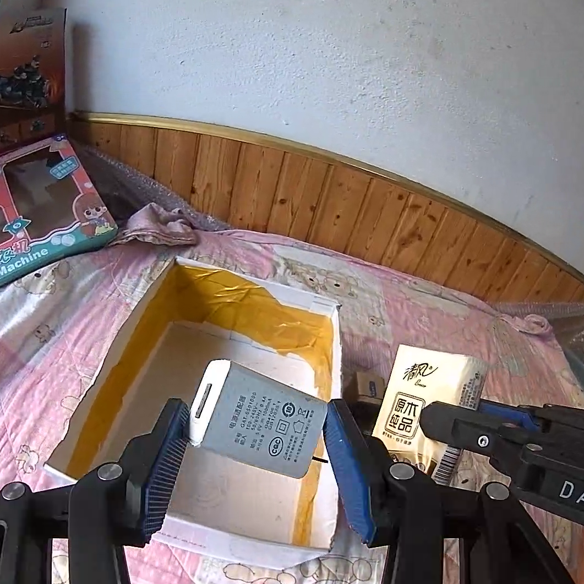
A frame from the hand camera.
If a cloth is pulled across the picture starting from the right edge, which gets covered first: the tissue pack or the grey charger?
Answer:
the tissue pack
If you flipped this picture across its vertical axis, on which side of the grey charger would the tissue pack be: right or left?
Answer:
left
Judging sizes from this photo as if everything were the same distance away, would you underestimate or overestimate the size of the grey charger relative to the tissue pack?
Answer:
overestimate
Suppose the tissue pack were placed in the grey charger's spot. Would it appear smaller in the camera image than it does now?
Answer:
no
Would panning the wrist camera slightly left bring the box at column 124, row 381 nearer the image centre?
Answer:
yes
